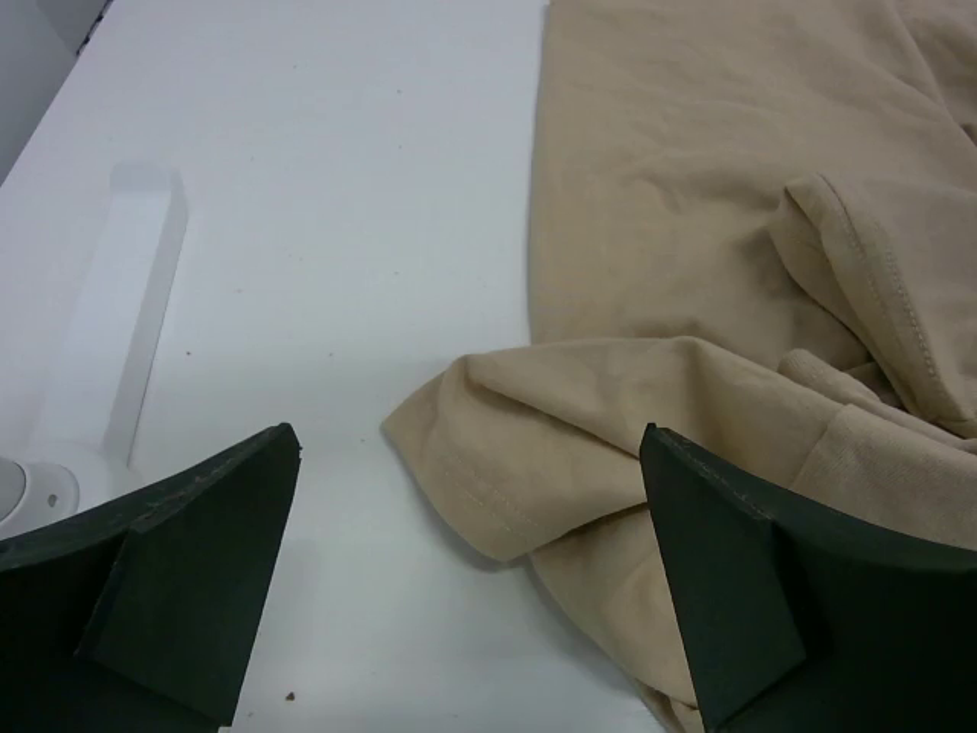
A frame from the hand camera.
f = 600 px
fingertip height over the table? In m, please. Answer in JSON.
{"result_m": 0.083}
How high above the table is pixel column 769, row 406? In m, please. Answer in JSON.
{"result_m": 0.055}
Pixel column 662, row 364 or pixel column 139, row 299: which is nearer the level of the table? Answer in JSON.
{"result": "pixel column 139, row 299"}
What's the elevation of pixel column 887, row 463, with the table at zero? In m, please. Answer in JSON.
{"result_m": 0.058}
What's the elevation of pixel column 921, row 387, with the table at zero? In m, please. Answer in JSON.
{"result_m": 0.042}
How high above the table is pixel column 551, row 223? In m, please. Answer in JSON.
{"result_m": 0.000}
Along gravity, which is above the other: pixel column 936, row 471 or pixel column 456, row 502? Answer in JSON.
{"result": "pixel column 936, row 471"}
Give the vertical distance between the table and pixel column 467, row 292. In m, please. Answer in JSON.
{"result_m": 0.000}
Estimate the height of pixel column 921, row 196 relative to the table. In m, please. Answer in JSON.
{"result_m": 0.056}
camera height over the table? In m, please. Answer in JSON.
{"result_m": 0.219}
